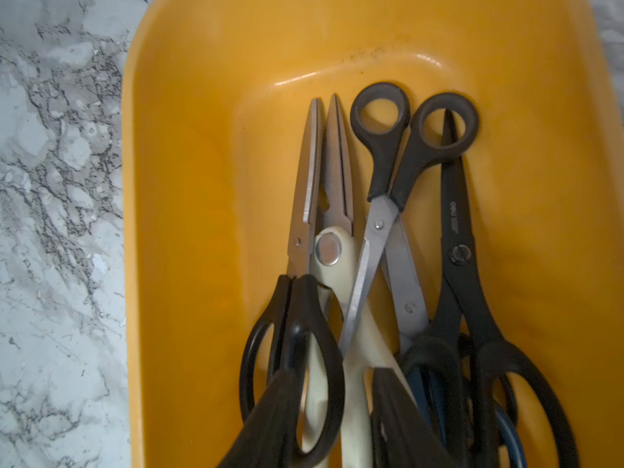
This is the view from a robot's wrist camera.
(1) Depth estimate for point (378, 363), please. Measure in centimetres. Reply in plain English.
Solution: The z-distance from the camera to point (378, 363) is 10.9 centimetres.
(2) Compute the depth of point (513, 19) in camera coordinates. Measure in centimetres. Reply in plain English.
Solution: Relative to the camera, point (513, 19) sits at a depth of 10.0 centimetres.
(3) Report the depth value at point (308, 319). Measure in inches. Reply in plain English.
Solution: The camera is separated from point (308, 319) by 4.0 inches.
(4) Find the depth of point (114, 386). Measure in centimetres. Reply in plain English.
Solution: Point (114, 386) lies at roughly 17.5 centimetres from the camera.
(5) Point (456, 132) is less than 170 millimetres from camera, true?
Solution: yes
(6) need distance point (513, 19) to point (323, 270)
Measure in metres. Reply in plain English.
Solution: In the real scene, point (513, 19) and point (323, 270) are separated by 0.119 metres, point to point.
